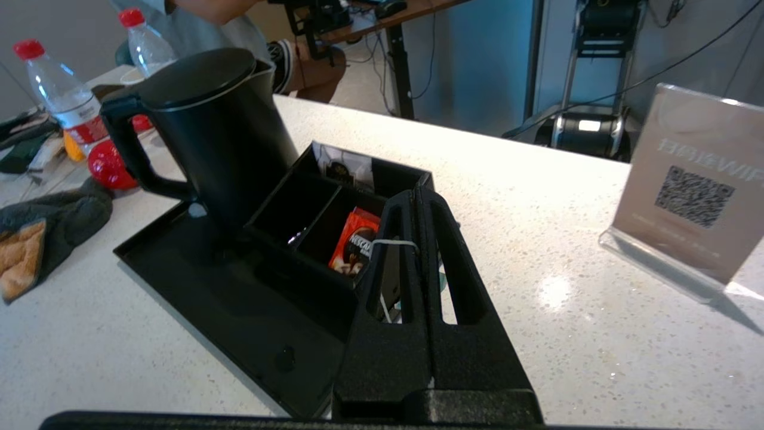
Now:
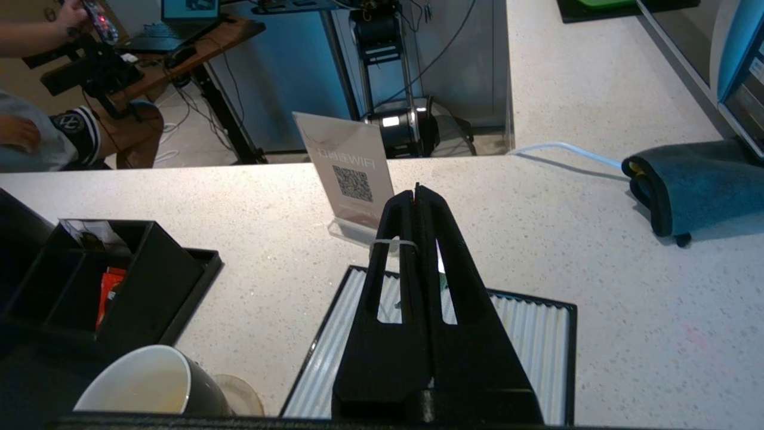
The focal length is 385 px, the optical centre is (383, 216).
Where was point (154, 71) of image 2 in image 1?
[362, 19]
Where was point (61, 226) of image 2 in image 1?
[311, 149]
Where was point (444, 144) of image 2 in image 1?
hidden
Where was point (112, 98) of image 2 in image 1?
[321, 37]
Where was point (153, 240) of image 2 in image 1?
[424, 195]
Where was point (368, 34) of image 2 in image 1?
[596, 21]
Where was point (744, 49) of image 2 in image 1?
out of view
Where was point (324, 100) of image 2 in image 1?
[499, 86]
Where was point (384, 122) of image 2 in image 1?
[581, 124]
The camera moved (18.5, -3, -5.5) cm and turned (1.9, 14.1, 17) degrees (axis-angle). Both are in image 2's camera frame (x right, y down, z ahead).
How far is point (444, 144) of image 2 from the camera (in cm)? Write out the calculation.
Same point in image 1: hidden, so can't triangulate
Depth by eye ~ 141.8 cm
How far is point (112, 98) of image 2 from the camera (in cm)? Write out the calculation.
Same point in image 1: (321, 37)
Lens distortion: small
With the camera's turn undone = (321, 37) rotated by (-1.9, -14.1, -17) degrees = (167, 79)
Shift in x = 167 - 112 = 55 px
Pixels from centre = 167 - 383 = -216 px
Depth = (focal length * move right - pixels from centre * move ahead) / shift = (385 * 18.5 - (-216) * (-5.5)) / 55 = (7122.5 - 1188) / 55 = 5934.5 / 55 = 107.9 cm
